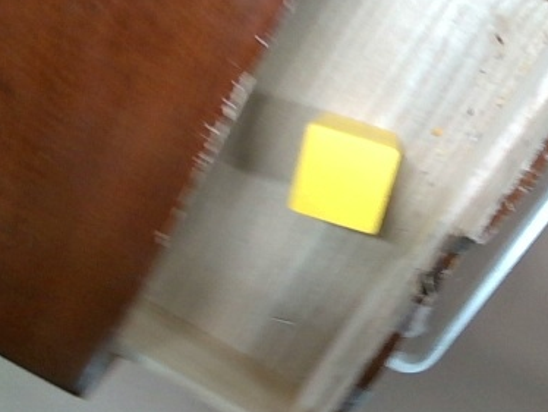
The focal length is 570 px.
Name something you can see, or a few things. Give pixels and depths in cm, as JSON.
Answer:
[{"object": "yellow block", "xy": [345, 175], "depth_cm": 29.7}]

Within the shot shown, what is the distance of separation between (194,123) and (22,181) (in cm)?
9.4

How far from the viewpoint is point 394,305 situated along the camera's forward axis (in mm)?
303

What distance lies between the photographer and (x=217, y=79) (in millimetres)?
257

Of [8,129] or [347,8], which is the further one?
[347,8]

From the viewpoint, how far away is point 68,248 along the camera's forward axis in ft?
0.983

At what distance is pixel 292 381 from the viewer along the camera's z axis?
1.304ft

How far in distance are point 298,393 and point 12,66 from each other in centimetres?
26.0

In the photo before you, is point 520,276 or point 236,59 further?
point 520,276

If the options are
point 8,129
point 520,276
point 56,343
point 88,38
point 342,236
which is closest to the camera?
point 88,38

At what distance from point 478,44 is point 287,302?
201 mm

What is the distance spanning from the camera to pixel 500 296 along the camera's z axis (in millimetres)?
466

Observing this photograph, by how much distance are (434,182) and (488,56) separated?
0.079 metres

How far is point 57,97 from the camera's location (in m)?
0.278

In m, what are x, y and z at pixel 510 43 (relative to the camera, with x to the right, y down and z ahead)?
(0.133, -0.092, 0.307)

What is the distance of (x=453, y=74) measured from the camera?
318 mm

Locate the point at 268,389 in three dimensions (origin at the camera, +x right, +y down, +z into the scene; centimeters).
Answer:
(-0.3, 12.3, 38.0)

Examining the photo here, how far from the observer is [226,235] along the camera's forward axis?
374mm
